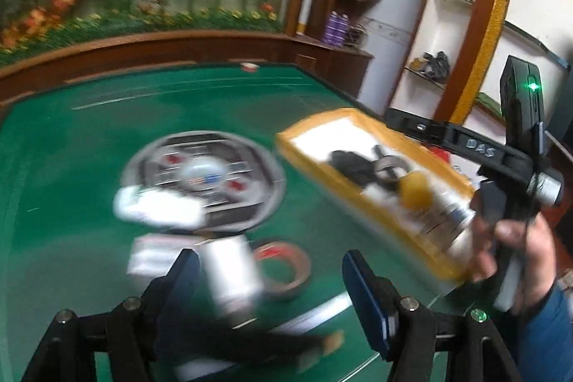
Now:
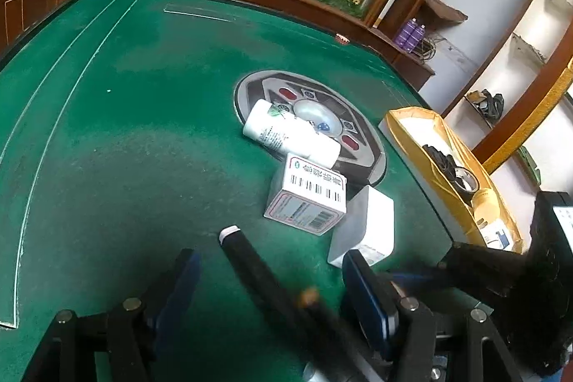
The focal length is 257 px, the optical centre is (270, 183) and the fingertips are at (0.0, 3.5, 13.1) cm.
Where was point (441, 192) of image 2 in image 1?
[351, 199]
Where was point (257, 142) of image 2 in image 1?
[140, 221]
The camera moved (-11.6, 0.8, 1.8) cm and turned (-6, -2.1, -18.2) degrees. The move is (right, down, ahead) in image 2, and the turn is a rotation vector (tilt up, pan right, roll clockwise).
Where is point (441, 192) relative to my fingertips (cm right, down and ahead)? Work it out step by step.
Same point in image 1: (351, 199)
Lens distortion: too large to triangulate
Estimated depth ≈ 27.1 cm
Right of the camera ≈ 21.5 cm
Down from the camera ≈ 1.2 cm
From the fingertips = (right, down, depth) - fingertips = (21.5, 1.2, 27.1) - (0.0, 3.5, 13.1) = (21.5, -2.3, 14.0) cm
Between the fingers? no
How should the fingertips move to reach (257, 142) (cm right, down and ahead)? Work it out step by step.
Same point in image 1: (140, 221)
Lens distortion: too large to triangulate
Estimated depth ≈ 22.9 cm
Right of the camera = (x - centre x) · depth / focal length = (257 - 270) · 22.9 / 257 = -1.2 cm
Down from the camera = (y - centre y) · depth / focal length = (142 - 183) · 22.9 / 257 = -3.7 cm
From the fingertips = (right, down, depth) - fingertips = (-1.2, -3.7, 22.9) - (0.0, 3.5, 13.1) = (-1.2, -7.2, 9.8) cm
Between the fingers? no
